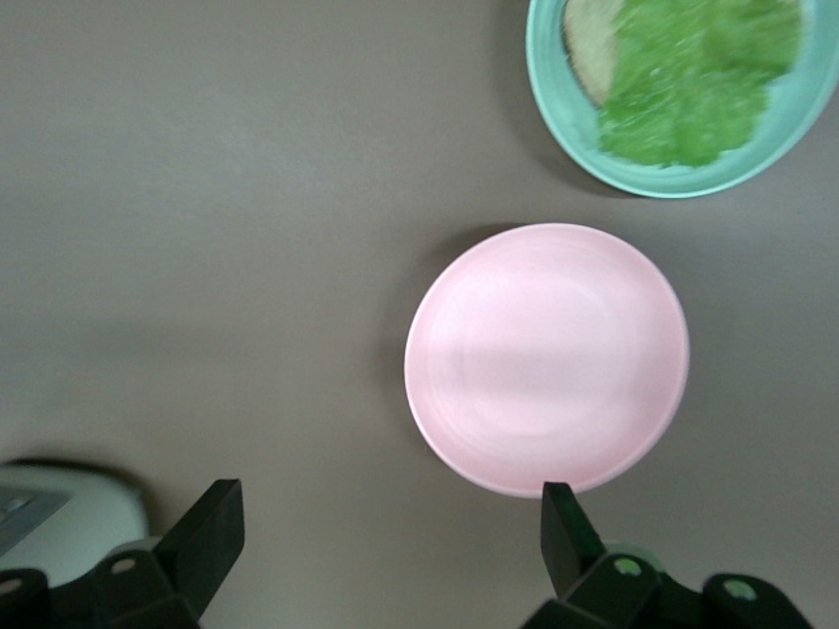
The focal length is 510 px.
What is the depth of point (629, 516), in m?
0.411
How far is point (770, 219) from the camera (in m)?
0.362
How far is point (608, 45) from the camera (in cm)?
30.8
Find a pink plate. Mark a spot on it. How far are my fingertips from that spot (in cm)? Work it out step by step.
Where the fingertips would meet: pixel (391, 512), depth ≈ 16.4 cm
Pink plate: pixel (546, 353), depth ≈ 37.8 cm
Ahead = object depth - fingertip depth = 37.8 - 16.4 = 21.4 cm
Right of the fingertips ≈ 10.1 cm
Down from the fingertips ≈ -3.8 cm
Straight-line distance = sqrt(ahead^2 + right^2 + down^2) = sqrt(21.4^2 + 10.1^2 + (-3.8)^2) = 24.0 cm
